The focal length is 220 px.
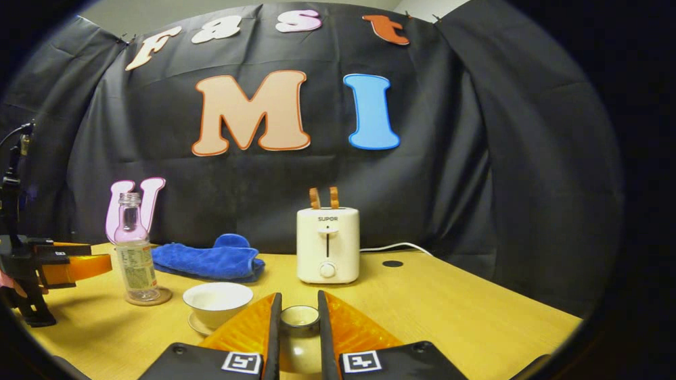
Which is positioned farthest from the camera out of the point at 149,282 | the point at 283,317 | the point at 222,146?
the point at 222,146

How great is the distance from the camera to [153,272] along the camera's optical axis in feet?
0.79

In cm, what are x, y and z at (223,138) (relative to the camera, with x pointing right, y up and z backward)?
(-36.3, 19.7, -61.6)

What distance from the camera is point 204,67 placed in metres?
0.60

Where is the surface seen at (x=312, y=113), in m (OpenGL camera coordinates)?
(-0.074, 0.281, -0.663)

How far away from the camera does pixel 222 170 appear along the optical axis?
624 mm

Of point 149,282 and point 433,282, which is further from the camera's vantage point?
point 433,282

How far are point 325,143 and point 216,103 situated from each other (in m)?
0.41

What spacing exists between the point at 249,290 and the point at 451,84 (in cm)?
94.8

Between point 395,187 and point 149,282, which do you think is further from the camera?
point 395,187

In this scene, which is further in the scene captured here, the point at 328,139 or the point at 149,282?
the point at 328,139

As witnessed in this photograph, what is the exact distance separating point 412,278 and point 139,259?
52.8 cm

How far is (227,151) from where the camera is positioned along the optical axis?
2.037 ft

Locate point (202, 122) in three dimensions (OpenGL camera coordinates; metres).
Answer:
(-0.446, 0.273, -0.601)

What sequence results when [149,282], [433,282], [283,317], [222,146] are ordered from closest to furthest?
[283,317], [149,282], [433,282], [222,146]

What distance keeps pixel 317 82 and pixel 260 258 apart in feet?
2.27

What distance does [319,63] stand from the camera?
2.220 feet

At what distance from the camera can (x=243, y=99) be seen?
0.62 m

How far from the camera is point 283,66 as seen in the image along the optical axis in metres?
0.66

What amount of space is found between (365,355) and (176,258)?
521mm

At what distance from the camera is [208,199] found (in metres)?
0.62

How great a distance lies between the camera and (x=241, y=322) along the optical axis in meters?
0.09

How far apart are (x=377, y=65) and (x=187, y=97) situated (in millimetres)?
726
